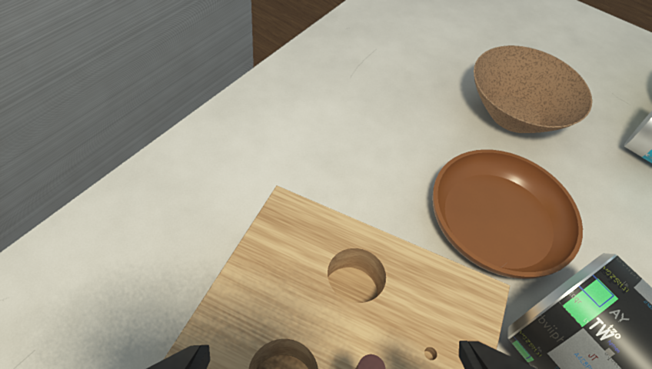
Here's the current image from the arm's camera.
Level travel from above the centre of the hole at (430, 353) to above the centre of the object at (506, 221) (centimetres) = 13.1 cm
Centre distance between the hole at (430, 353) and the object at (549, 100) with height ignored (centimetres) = 24.4 cm
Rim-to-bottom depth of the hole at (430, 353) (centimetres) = 0.7 cm
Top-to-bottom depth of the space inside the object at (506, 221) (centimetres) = 1.5 cm
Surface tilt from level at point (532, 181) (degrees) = 48°
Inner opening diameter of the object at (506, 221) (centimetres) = 9.7 cm
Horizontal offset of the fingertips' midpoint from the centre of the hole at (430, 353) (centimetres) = 6.4 cm
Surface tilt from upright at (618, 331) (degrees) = 63°
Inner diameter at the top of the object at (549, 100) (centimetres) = 9.2 cm
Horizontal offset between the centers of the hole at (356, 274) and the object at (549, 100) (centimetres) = 23.0 cm
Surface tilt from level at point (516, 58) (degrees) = 57°
